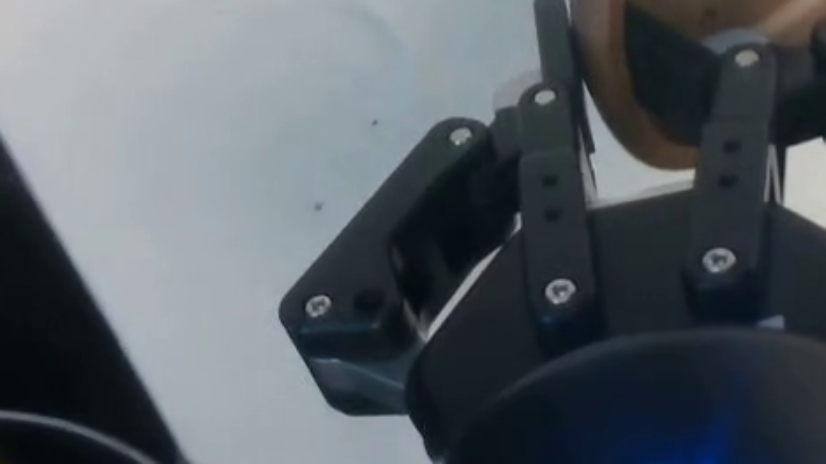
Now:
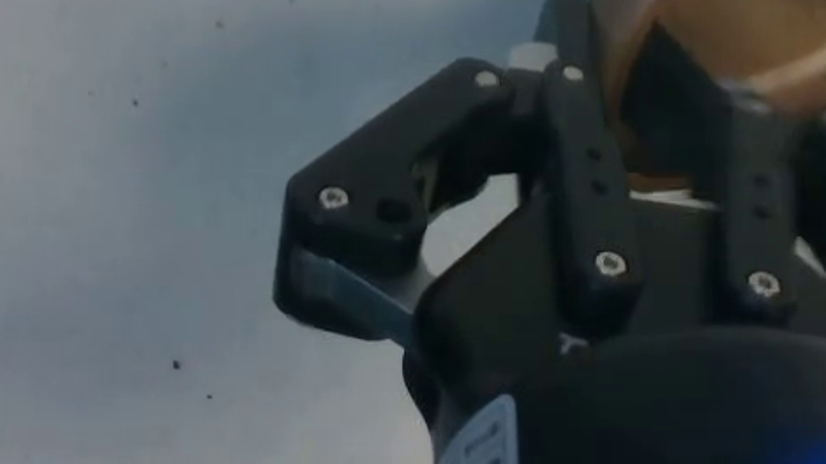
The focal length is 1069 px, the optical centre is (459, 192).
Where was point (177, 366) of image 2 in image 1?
[318, 207]
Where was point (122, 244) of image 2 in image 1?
[249, 119]
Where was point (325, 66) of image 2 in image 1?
out of view
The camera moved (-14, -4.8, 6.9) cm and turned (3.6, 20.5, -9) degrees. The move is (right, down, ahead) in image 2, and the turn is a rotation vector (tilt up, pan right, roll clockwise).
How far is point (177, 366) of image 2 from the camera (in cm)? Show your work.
In image 1: (318, 207)
Lens distortion: small
Without the rotation = (318, 207) rotated by (-3.6, -20.5, 9) degrees = (-115, 223)
Parallax in x = -115 − 177 = -292 px
Pixels from centre = -115 − 459 = -574 px
Depth = (focal length × move right − pixels from centre × move ahead) / parallax = (1069 × (-14) − (-574) × 6.9) / (-292) = (-14966 − (-3960.6)) / (-292) = -11005.4 / (-292) = 37.7 cm
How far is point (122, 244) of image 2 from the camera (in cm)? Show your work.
In image 1: (249, 119)
Lens distortion: small
Without the rotation = (249, 119) rotated by (-3.6, -20.5, 9) degrees = (-184, 111)
Parallax in x = -184 − 122 = -306 px
Pixels from centre = -184 − 459 = -643 px
Depth = (focal length × move right − pixels from centre × move ahead) / parallax = (1069 × (-14) − (-643) × 6.9) / (-306) = (-14966 − (-4436.7)) / (-306) = -10529.3 / (-306) = 34.4 cm
